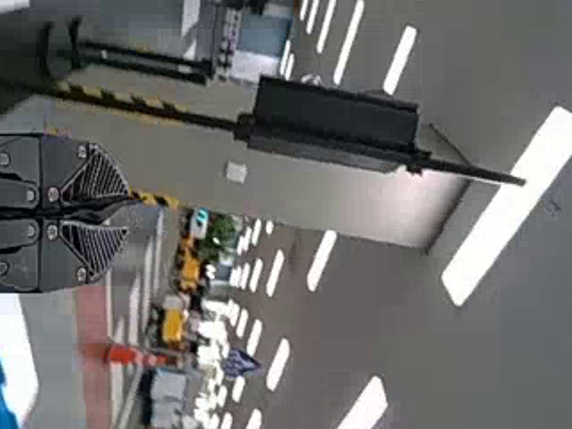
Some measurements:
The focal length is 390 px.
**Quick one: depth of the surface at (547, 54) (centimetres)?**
approximately 230.4 centimetres

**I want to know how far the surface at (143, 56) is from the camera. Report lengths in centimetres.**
approximately 214.8 centimetres

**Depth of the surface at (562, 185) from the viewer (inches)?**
approximately 79.1 inches

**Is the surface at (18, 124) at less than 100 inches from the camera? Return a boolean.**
true

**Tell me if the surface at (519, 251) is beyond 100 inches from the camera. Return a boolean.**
false

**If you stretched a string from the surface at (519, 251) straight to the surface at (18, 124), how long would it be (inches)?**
approximately 107.0 inches

